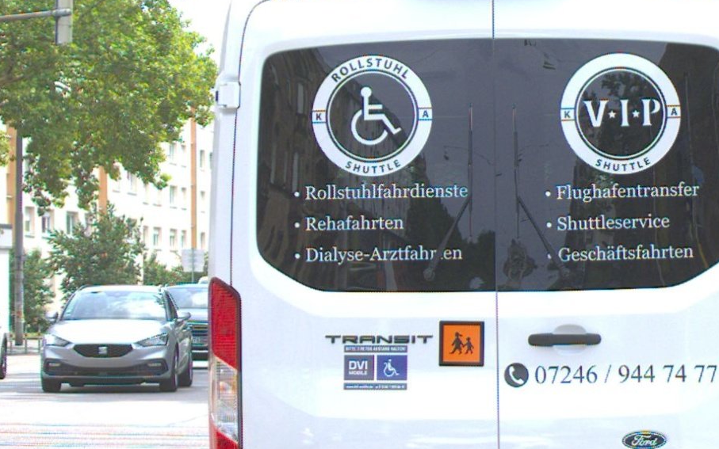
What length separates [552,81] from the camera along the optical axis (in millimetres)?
8595

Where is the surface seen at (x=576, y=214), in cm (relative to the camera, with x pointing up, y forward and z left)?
(3, 860, -69)

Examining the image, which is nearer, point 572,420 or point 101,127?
point 572,420

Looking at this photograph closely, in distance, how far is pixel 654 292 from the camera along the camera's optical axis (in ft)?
28.3

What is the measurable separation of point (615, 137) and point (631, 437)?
0.94m

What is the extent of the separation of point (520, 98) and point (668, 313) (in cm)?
83

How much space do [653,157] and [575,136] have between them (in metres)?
0.33

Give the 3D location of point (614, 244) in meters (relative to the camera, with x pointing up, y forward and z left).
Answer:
(-0.06, 8.61, -0.81)

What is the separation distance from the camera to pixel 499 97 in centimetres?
860

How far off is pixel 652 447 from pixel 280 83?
5.48 ft

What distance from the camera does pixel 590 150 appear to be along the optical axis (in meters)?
8.62

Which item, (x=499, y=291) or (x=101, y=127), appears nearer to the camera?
(x=499, y=291)

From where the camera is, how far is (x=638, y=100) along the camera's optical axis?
28.8 ft

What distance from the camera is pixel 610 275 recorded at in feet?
28.2

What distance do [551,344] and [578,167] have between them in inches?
22.5

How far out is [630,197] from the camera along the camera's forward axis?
8.54 m

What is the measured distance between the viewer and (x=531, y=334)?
8691mm

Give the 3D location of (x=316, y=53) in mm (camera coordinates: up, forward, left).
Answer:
(545, 8734, 137)

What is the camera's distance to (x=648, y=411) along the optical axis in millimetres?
8539

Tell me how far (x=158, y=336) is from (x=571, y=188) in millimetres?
27459
